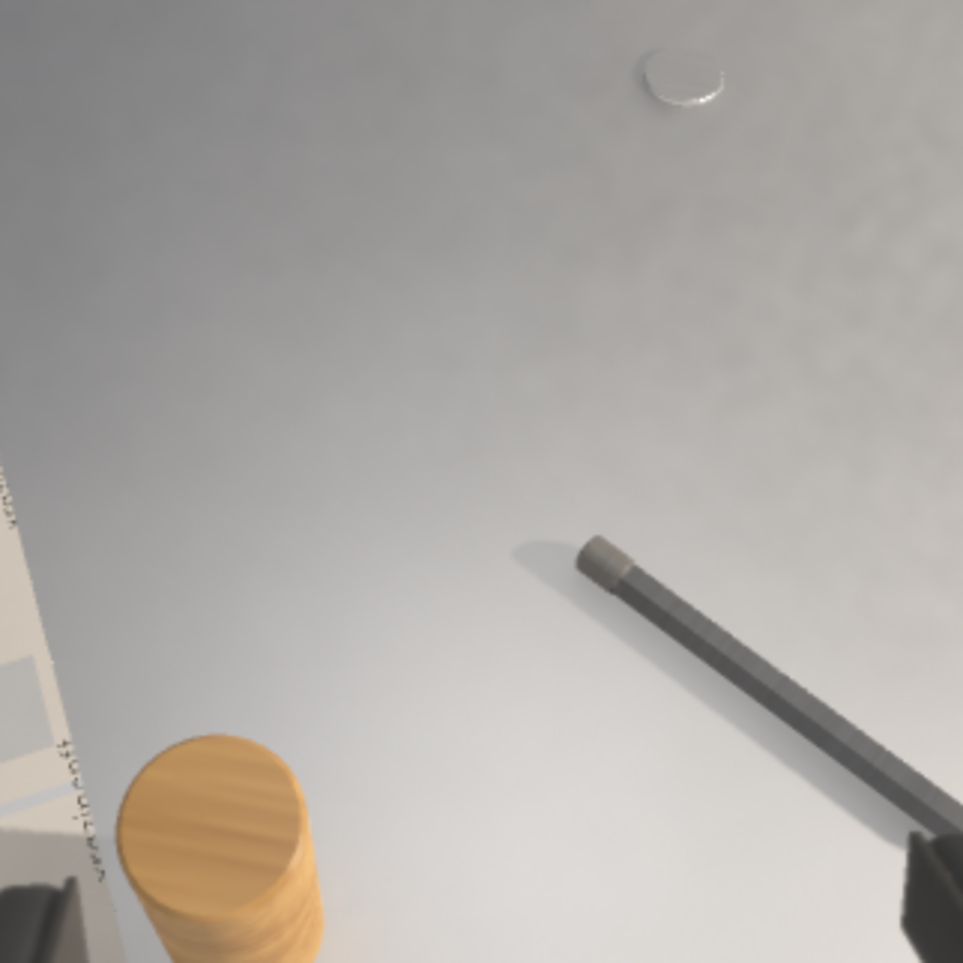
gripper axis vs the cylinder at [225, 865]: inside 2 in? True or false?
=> False.
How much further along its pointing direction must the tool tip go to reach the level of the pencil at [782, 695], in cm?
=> 17.2 cm.
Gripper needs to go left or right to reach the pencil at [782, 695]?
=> Right.
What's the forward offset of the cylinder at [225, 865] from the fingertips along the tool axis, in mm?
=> 97 mm.
